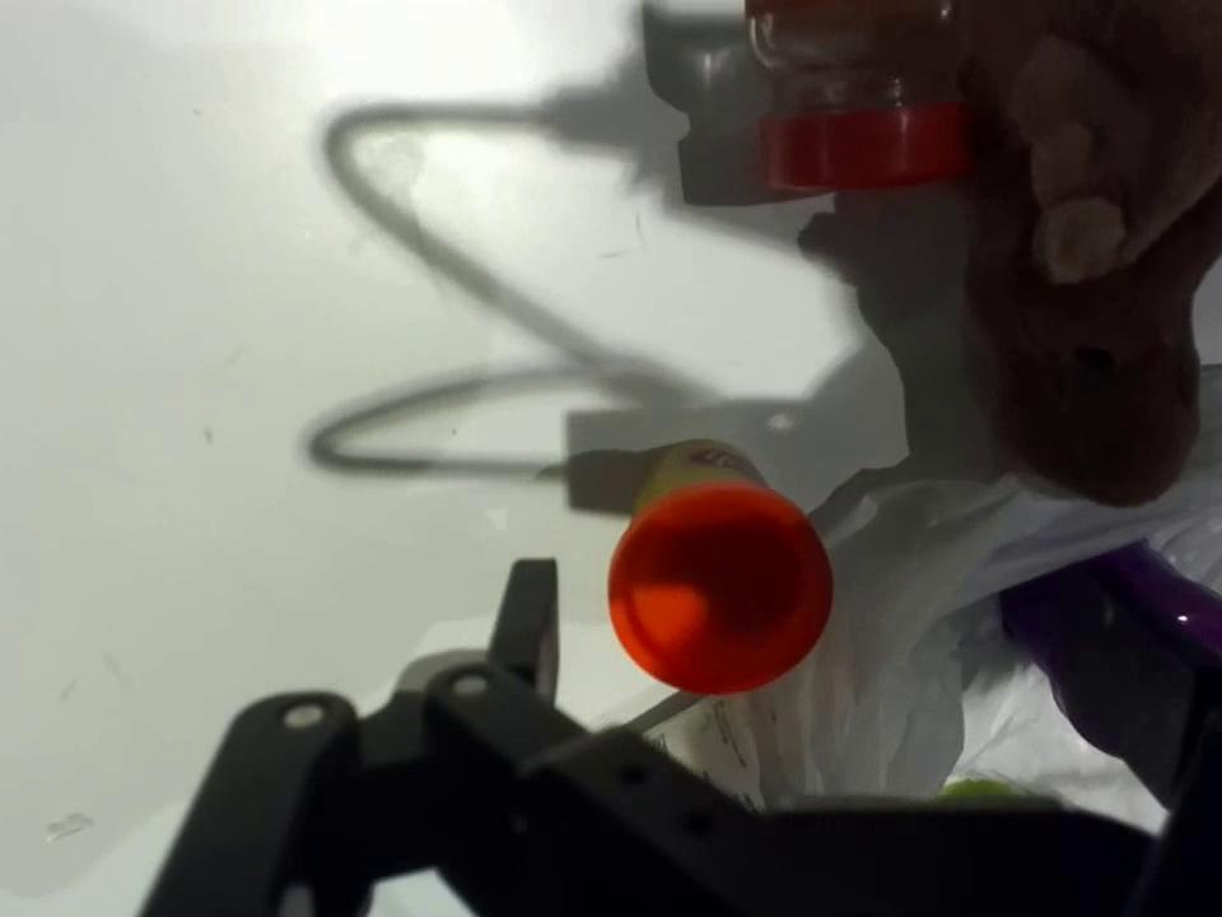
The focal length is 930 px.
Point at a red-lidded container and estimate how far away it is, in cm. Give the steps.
Pixel: (721, 591)
Edge pixels: (616, 546), (831, 596)
Apparent size = sqrt((831 - 616)^2 + (596 - 546)^2) = 221 px
Real size: about 5.0 cm
Distance = focal length * real size / apparent size = 930 * 5.0 / 221 = 21.0 cm
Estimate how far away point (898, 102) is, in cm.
18.1
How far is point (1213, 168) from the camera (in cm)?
16.9
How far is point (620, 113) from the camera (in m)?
0.23
